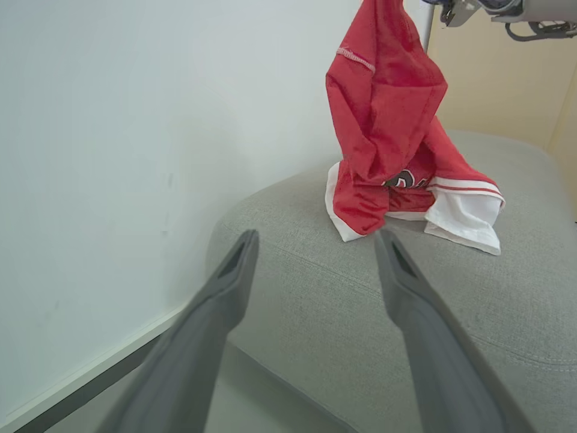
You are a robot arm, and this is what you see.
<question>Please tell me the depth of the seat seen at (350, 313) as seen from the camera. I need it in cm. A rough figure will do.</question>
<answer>34</answer>
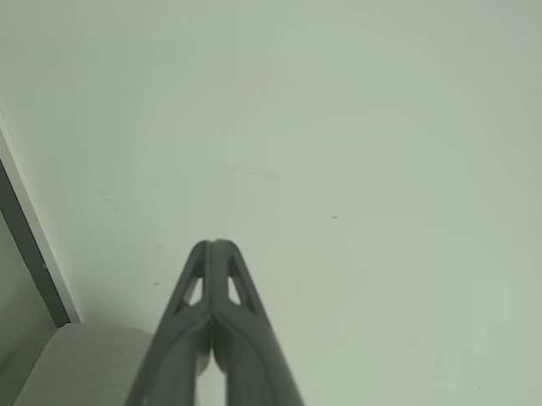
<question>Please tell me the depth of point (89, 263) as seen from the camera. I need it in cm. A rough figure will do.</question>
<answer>70</answer>
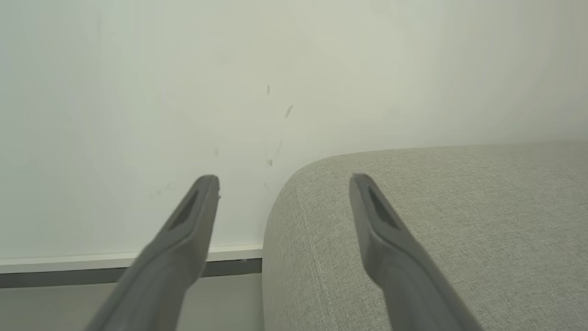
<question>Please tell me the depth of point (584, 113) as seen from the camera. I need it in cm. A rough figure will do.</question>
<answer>59</answer>
